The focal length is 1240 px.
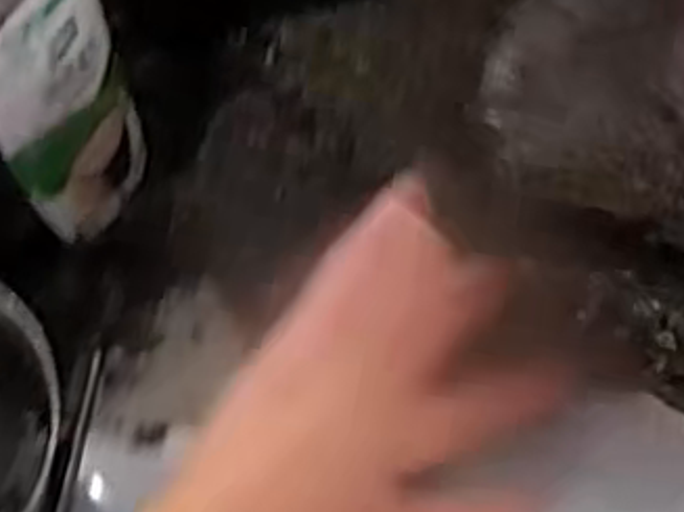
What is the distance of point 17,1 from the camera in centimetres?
73.8

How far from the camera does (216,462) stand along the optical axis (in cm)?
28.8

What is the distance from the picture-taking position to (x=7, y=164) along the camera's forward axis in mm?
751

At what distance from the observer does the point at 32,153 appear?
2.495 feet

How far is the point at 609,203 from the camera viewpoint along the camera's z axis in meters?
0.30

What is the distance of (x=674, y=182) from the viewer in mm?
311

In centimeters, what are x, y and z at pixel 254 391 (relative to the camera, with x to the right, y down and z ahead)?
(-1.9, 3.1, 30.0)

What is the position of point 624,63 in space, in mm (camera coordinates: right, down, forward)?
(81, -56, 350)

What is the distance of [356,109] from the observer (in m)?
0.66

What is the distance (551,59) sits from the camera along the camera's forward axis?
0.34 metres

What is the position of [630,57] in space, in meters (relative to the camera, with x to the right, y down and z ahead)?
(0.084, -0.058, 0.352)

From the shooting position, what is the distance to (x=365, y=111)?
0.66 meters
